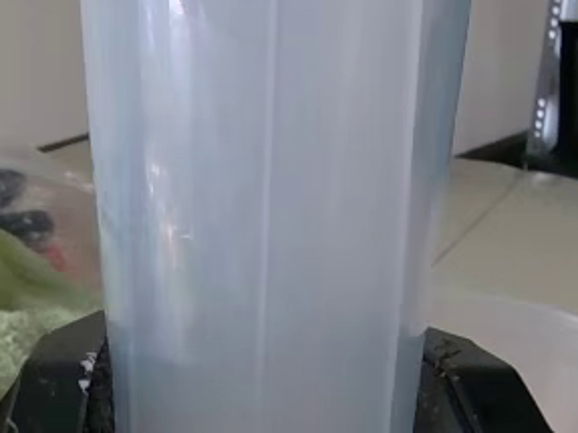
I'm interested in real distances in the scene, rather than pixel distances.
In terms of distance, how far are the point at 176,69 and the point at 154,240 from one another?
0.63 inches

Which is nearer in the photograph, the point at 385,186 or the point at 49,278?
the point at 385,186

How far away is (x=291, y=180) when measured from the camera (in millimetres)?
71

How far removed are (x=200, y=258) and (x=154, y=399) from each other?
0.64 inches

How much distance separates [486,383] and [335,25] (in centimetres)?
3.7

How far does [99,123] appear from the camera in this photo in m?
0.077

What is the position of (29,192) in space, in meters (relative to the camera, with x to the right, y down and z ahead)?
(-0.153, -0.015, 0.457)

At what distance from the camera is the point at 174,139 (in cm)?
7.2

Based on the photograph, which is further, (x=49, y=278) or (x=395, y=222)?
(x=49, y=278)

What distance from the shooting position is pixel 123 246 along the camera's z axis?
7.7 cm

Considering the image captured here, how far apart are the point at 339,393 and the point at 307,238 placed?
1.6cm

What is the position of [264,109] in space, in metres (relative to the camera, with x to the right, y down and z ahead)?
(-0.002, -0.009, 0.070)

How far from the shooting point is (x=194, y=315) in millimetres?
74

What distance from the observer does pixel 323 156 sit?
2.79 inches

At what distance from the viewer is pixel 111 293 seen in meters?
0.080

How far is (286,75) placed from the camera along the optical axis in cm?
6.9
